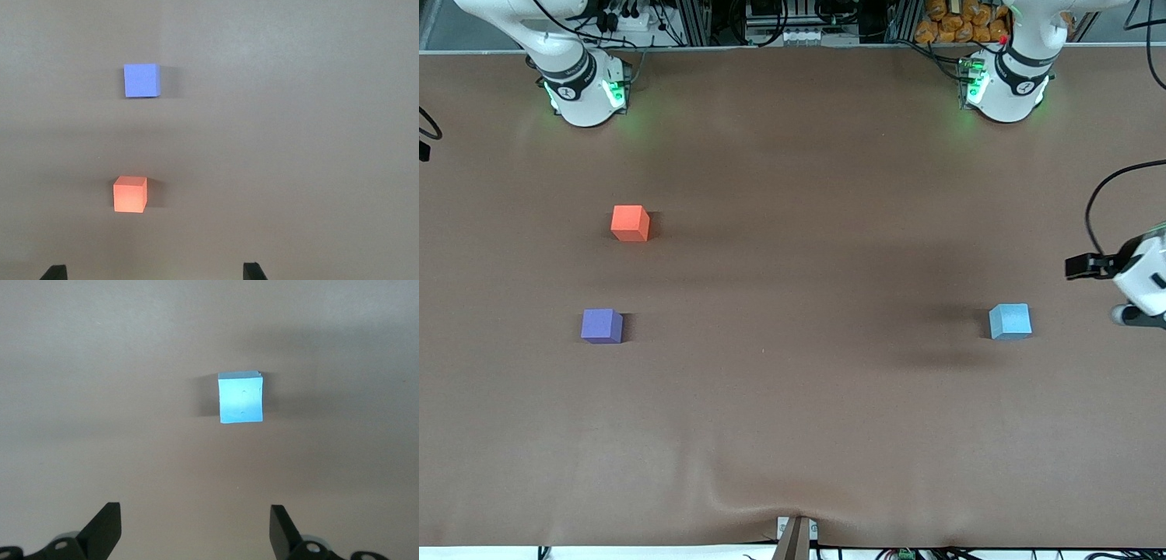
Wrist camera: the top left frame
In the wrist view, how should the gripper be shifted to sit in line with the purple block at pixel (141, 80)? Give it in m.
0.049 left, then 0.162 up
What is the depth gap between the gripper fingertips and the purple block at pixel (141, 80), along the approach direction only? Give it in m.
0.417
